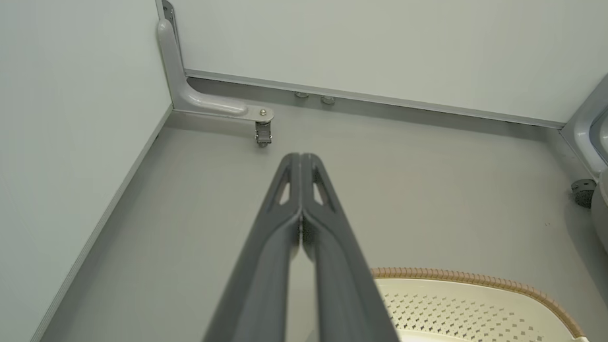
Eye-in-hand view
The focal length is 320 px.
The photo places the spot at (x=210, y=40) at a depth of 73.3 centimetres.
In this image, the depth of the spot at (x=370, y=234) is roughly 62.2 centimetres.
For the spot at (x=442, y=337) versus the spot at (x=395, y=241), closer to the camera is the spot at (x=442, y=337).
